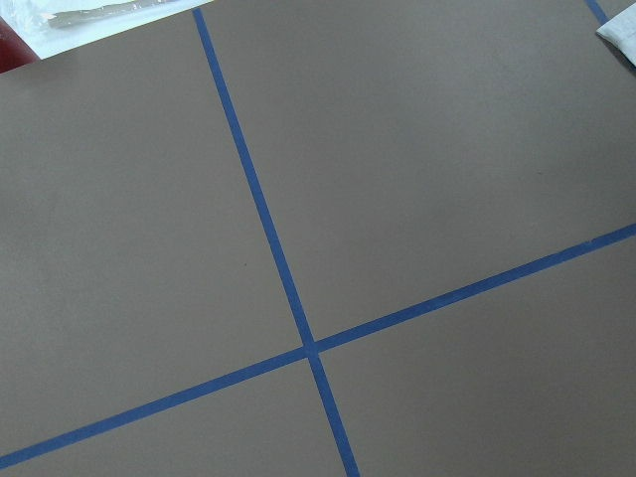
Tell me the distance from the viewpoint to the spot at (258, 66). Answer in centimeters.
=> 49.0 cm.
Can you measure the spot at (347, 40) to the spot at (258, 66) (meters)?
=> 0.098 m.
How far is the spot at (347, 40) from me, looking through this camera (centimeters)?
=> 49.3 cm.
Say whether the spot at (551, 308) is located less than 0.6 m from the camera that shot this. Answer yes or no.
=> Yes.
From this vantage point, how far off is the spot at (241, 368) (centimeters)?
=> 40.4 cm.
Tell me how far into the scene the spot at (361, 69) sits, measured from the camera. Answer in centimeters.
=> 48.2 cm.
